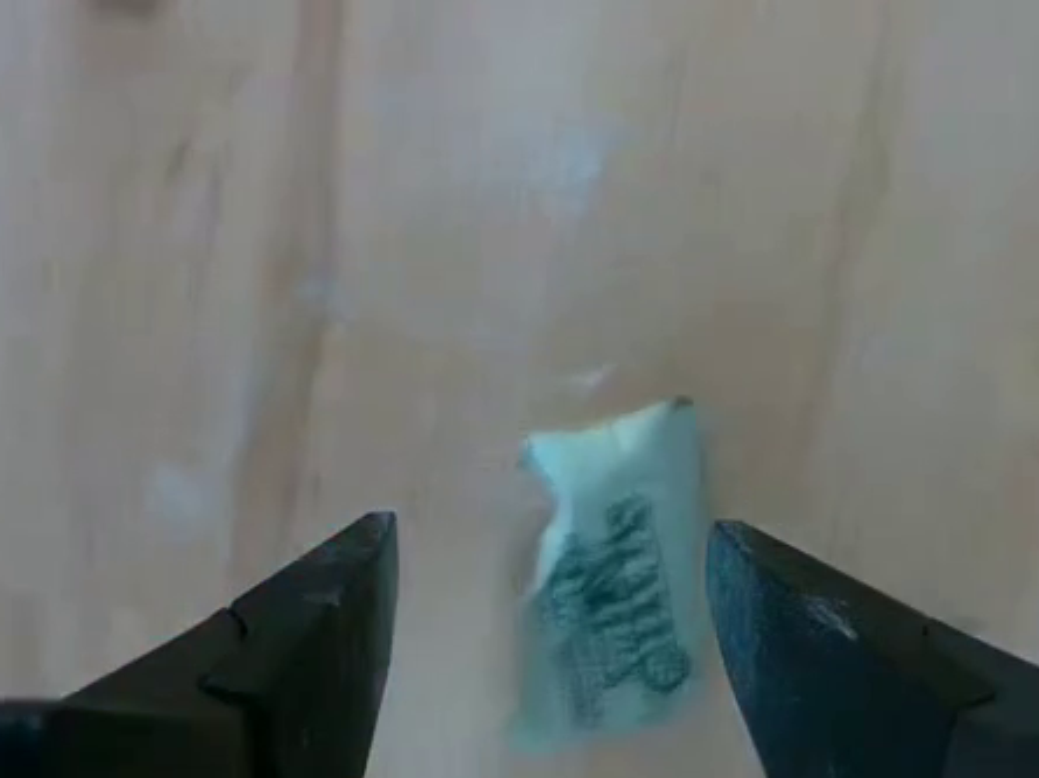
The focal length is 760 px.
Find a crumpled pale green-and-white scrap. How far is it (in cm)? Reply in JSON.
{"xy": [612, 601], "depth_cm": 12.2}
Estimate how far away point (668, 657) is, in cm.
12.4
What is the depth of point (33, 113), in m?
0.112
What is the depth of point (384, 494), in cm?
12.1
